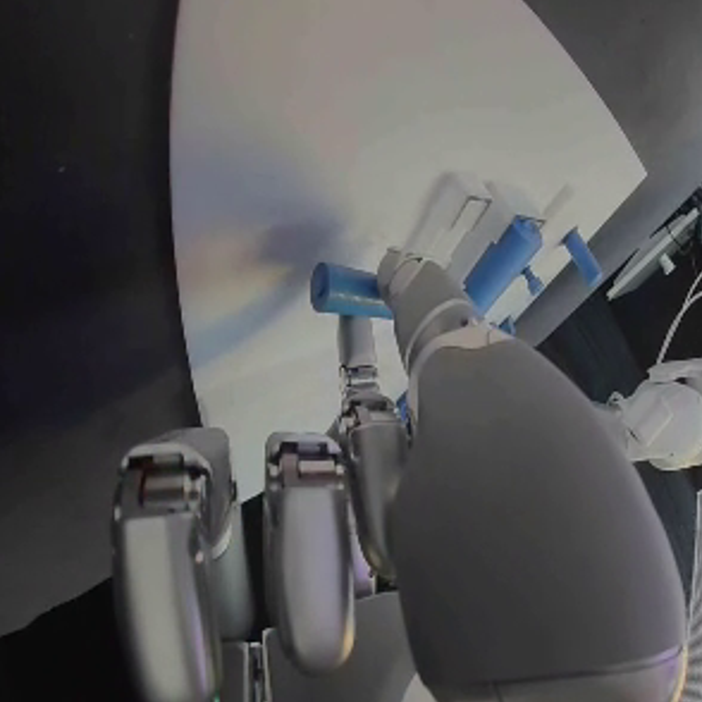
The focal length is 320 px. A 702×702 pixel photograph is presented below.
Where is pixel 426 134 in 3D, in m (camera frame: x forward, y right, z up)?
(0.111, 0.025, 0.066)

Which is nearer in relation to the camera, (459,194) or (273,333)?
(459,194)

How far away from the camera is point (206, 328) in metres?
0.131

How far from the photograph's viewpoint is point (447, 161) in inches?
4.95

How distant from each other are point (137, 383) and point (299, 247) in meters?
0.088

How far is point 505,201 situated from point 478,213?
0.018 m

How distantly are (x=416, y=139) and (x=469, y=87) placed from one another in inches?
1.01

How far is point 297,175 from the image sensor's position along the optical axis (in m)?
0.102

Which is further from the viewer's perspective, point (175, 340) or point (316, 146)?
point (175, 340)

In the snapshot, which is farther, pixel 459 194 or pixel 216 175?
pixel 459 194

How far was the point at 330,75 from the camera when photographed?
8.1 cm

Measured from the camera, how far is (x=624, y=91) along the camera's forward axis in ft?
0.408

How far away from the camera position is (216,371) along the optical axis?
155mm

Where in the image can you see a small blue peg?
(349, 290)

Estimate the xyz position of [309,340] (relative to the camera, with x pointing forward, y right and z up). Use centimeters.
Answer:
(18.1, -2.3, 0.5)

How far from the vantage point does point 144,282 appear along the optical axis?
0.103 metres

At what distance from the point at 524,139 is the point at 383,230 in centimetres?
8.0

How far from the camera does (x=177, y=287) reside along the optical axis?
0.360ft
